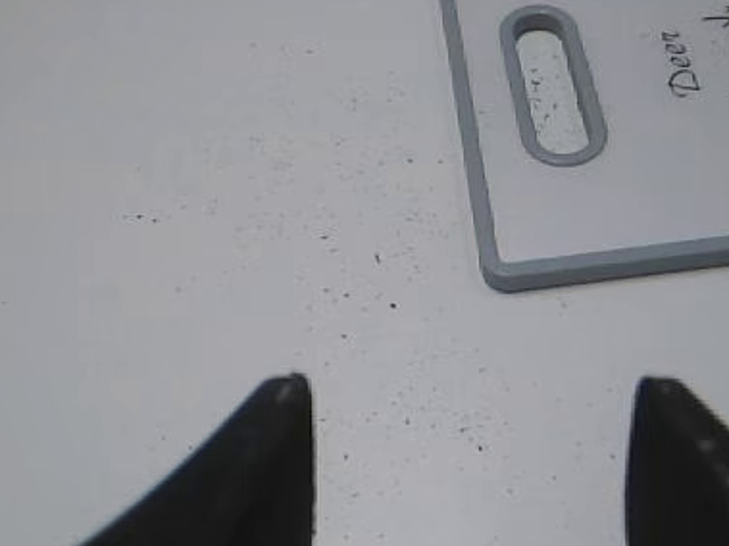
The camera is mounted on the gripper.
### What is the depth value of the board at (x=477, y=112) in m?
Somewhere near 0.462 m.

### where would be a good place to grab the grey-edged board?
by the handle slot near its edge

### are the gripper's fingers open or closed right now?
open, nothing between them

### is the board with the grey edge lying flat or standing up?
lying flat

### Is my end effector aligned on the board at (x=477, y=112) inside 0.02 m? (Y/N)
N

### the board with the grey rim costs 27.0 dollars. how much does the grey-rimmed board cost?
27.0 dollars

